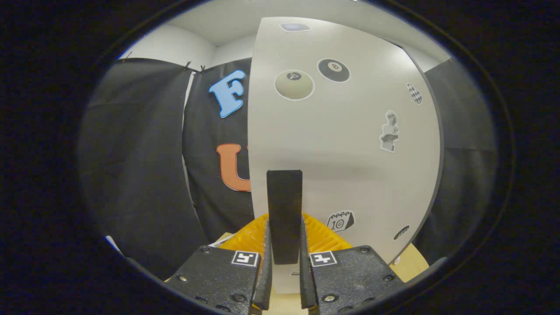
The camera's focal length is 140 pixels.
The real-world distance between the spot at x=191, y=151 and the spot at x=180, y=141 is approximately 0.137 meters.
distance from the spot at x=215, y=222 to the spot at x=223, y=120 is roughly 0.896 meters
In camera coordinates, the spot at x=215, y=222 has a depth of 0.910 meters.
